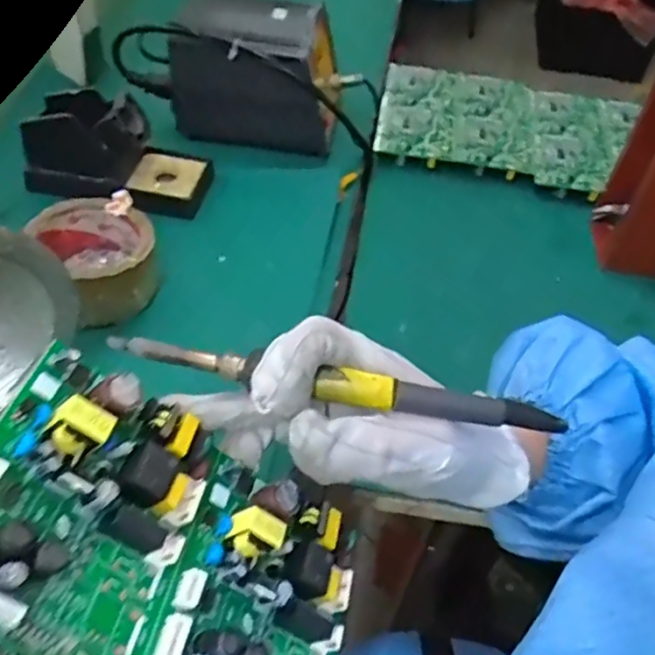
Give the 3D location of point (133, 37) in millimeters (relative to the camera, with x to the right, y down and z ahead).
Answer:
(-181, -271, 590)

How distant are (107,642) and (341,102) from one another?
591mm

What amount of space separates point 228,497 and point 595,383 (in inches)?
8.17

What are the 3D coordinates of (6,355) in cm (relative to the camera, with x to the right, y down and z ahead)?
(-19.5, 1.7, 38.3)

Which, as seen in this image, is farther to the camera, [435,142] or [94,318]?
[435,142]

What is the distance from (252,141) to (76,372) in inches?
16.72

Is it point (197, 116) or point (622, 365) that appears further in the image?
point (197, 116)

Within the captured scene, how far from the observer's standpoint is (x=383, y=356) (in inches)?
11.19

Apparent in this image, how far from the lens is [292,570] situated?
26.1 cm

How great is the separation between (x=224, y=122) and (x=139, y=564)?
1.542ft

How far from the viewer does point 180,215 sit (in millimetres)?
545

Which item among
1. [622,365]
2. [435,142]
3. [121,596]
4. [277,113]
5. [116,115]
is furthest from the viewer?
[435,142]

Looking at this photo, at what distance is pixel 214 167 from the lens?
58.3cm

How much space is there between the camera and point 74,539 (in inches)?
8.60

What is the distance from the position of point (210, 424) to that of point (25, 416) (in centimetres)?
7.5

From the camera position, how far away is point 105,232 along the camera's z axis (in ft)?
1.623

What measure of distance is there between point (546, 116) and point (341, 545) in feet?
2.021

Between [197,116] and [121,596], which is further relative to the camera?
[197,116]

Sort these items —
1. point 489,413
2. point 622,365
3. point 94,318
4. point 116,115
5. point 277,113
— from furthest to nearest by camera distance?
point 277,113
point 116,115
point 94,318
point 622,365
point 489,413

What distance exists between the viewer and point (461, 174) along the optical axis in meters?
0.654

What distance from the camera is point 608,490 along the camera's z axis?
0.322m

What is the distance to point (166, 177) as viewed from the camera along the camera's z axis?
578 mm

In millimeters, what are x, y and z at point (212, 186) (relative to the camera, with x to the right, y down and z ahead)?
(-104, -127, 568)
